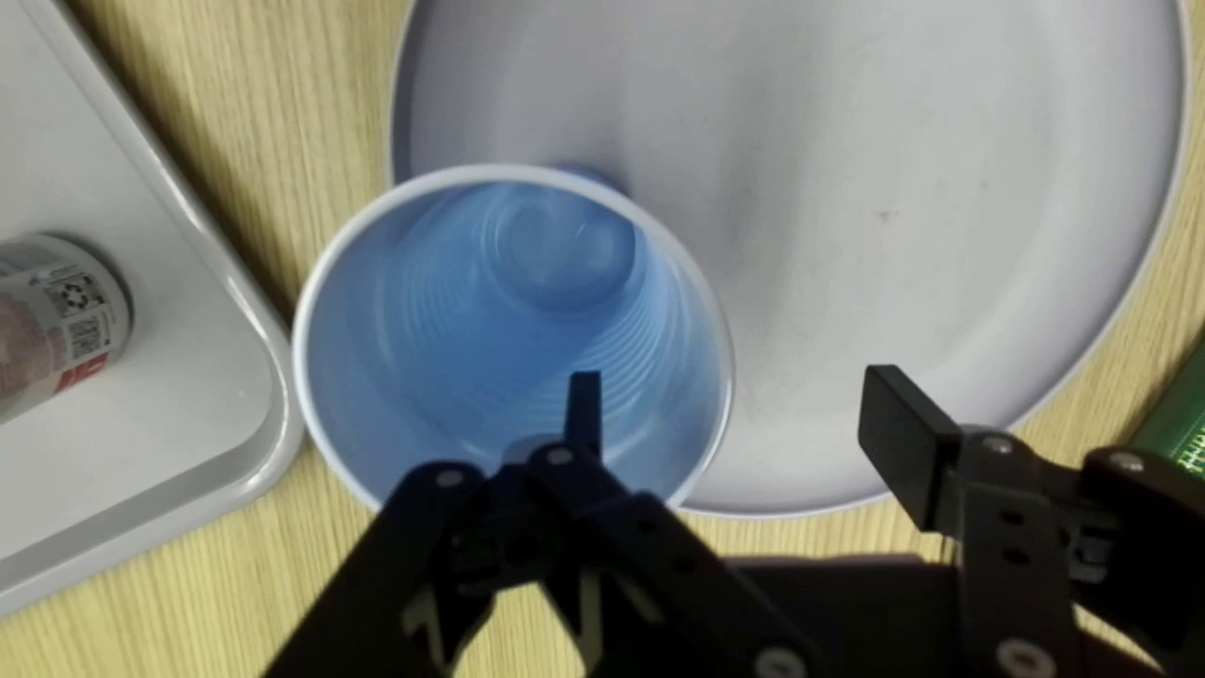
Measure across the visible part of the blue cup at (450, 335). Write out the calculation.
Real size ≈ 8.8 cm
Opposite edges: (293, 338), (727, 331)
Apparent size = √((727 - 293)² + (338 - 331)²) = 434 px
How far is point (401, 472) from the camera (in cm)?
16.5
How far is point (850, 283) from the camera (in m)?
0.257
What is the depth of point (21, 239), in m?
0.245
